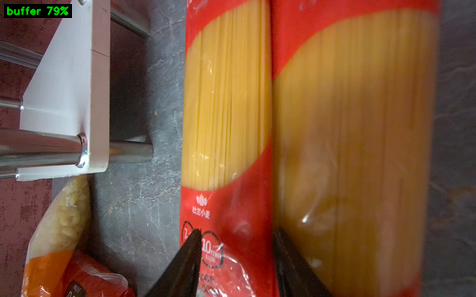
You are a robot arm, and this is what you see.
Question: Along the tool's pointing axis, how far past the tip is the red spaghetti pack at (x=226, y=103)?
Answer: 4.5 cm

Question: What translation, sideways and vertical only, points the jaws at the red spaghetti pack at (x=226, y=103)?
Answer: left: 0.4 cm, then up: 6.1 cm

